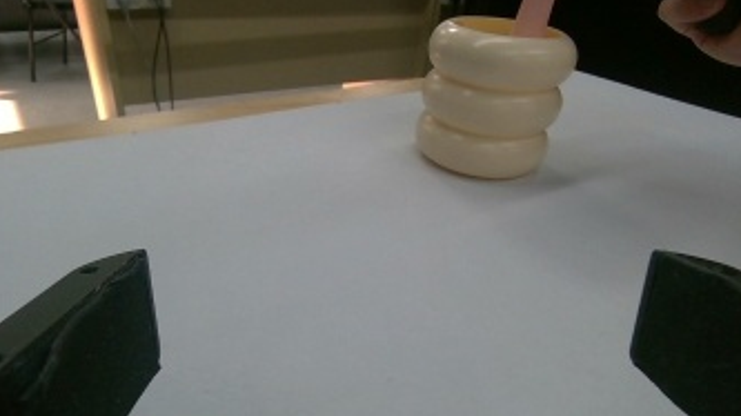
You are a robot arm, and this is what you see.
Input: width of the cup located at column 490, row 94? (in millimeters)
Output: 98 millimeters
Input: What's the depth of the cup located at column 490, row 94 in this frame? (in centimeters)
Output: 32.7 centimeters
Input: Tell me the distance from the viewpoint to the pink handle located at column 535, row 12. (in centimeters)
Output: 32.4 centimeters
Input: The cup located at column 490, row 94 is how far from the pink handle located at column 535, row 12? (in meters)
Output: 0.063 meters
